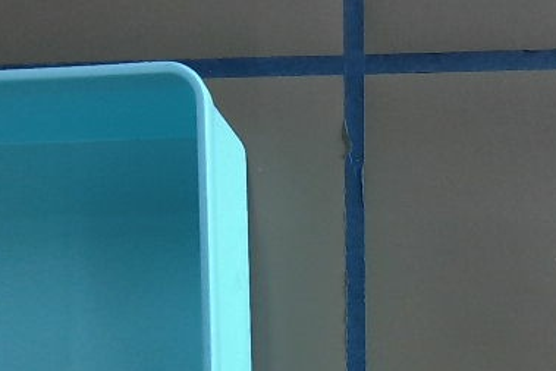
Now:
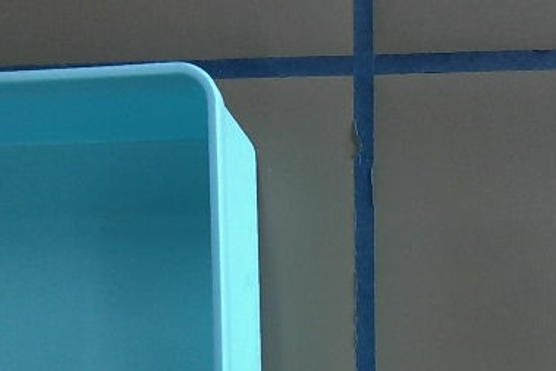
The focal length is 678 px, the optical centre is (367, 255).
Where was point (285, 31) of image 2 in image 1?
[275, 31]
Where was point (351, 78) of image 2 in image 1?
[341, 78]
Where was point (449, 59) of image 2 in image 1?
[439, 59]
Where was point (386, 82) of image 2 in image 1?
[376, 82]
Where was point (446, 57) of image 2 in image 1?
[437, 57]
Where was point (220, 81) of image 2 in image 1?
[210, 80]
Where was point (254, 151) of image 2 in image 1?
[244, 151]
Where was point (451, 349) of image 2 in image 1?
[441, 349]
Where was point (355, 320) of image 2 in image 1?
[346, 320]
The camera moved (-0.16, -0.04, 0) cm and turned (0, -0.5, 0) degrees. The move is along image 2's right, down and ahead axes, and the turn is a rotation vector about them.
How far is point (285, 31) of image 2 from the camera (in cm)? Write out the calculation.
Match in image 1: (275, 31)
Lens distortion: small
Without the rotation = (275, 31) rotated by (0, 0.5, 0) degrees = (281, 31)
Shift in x = 281 - 285 = -4 px, too small to triangulate
Depth: about 34.8 cm
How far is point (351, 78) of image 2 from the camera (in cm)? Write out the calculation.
Match in image 1: (341, 78)
Lens distortion: small
Without the rotation = (341, 78) rotated by (0, 0.5, 0) degrees = (347, 78)
Shift in x = 347 - 351 = -4 px, too small to triangulate
Depth: about 34.7 cm
